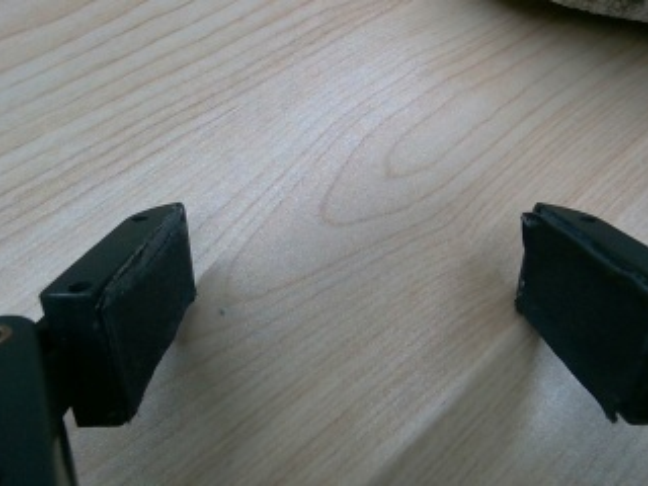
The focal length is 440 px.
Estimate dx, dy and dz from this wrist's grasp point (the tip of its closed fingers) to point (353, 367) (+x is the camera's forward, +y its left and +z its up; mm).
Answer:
(11, 2, -33)

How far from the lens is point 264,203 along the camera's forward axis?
14.1 cm

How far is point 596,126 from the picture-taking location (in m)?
0.159

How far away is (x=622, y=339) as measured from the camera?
78 mm

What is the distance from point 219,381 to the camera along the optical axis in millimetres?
120

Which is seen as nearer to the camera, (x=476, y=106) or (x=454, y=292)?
(x=454, y=292)

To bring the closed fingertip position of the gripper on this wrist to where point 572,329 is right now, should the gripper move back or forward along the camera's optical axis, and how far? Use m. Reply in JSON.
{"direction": "back", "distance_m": 0.021}

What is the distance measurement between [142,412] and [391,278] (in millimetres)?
78

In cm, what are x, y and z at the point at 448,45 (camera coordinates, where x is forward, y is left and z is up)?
(17.1, -4.9, 7.7)

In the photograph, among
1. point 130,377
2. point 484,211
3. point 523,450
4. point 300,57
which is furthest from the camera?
point 300,57

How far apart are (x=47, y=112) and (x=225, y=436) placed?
12.5 cm

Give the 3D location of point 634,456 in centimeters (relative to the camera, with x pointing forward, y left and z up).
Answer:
(11.7, -8.4, -5.7)

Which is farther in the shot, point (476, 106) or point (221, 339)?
point (476, 106)

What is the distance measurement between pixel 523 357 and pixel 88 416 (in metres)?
0.110

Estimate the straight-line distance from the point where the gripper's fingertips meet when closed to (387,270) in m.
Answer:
0.025

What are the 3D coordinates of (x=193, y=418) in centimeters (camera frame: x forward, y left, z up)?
(11.6, 3.4, -4.6)

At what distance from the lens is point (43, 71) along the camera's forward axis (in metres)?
0.160

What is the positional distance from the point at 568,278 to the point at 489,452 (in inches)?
2.16

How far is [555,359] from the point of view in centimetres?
12.6

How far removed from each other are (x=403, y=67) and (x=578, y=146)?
6.9 cm

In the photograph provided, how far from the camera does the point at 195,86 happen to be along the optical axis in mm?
159

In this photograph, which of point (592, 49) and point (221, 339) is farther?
point (592, 49)

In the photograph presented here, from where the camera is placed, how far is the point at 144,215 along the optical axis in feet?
0.319

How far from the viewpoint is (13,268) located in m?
0.129

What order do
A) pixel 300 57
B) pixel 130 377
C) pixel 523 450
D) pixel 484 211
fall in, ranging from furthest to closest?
pixel 300 57, pixel 484 211, pixel 523 450, pixel 130 377

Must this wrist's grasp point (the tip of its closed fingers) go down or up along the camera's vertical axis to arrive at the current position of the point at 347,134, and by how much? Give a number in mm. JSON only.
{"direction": "up", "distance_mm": 40}

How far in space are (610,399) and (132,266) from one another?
0.091 meters
